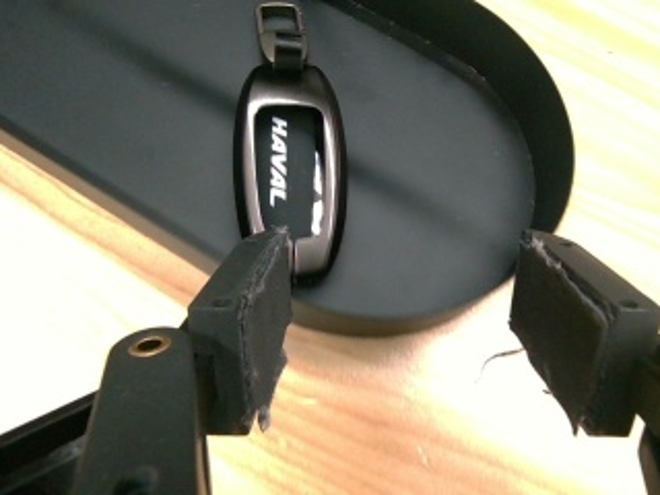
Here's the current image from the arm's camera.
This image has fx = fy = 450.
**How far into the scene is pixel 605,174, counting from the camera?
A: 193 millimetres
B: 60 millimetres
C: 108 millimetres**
A: 193 millimetres

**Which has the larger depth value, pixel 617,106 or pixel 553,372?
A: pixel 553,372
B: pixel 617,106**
B: pixel 617,106

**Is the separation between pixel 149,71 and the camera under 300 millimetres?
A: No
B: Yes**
B: Yes

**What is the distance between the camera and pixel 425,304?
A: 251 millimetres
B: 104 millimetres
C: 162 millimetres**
C: 162 millimetres

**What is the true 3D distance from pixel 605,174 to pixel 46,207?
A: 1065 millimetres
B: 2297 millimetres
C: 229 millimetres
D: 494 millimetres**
C: 229 millimetres

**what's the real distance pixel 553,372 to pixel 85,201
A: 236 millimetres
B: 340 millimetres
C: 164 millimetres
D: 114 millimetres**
C: 164 millimetres

